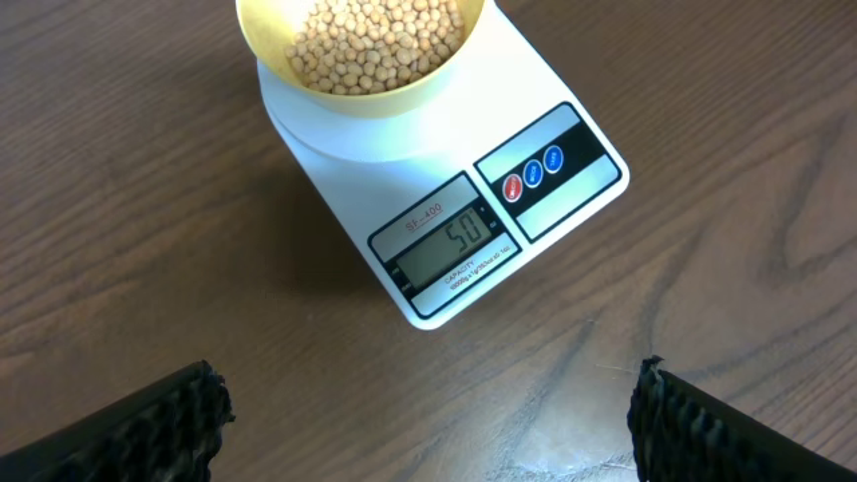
According to the wrist camera, the bowl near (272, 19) sits relative to the claw's center line at 7.7 cm up.
The along-axis distance from the fingertips to the bowl works out to 16.8 cm.
Measured along the approach axis, the fingertips are short of the display by 14.4 cm.
The off-center distance of the bowl from the gripper centerline is 7.8 cm to the left.
In the photo, the white scale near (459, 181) is found to the right of the gripper.
The horizontal offset in the image from the tool tip to the display is 1.0 cm to the right.
